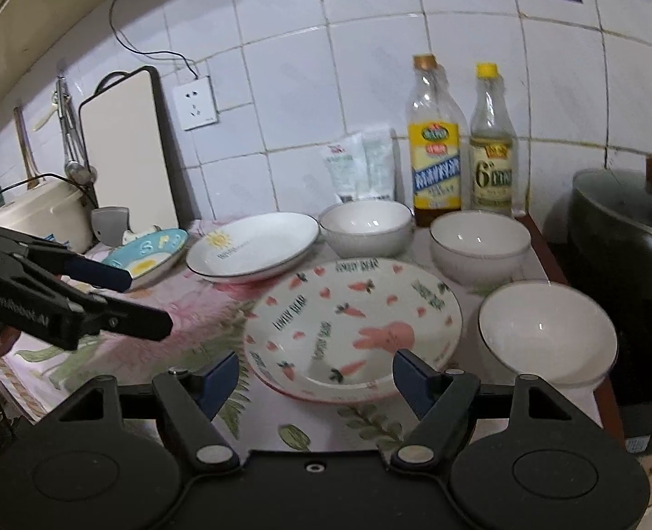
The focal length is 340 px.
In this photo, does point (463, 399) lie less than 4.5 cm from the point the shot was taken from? Nope
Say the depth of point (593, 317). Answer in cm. Approximately 21.3 cm.
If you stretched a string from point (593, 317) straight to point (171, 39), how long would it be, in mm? Somewhere around 758 mm.
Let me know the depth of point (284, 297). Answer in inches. Roughly 14.4 in.
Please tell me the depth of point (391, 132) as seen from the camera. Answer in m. Somewhere near 0.514 m.
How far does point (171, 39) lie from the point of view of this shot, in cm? Estimated at 50.2 cm.
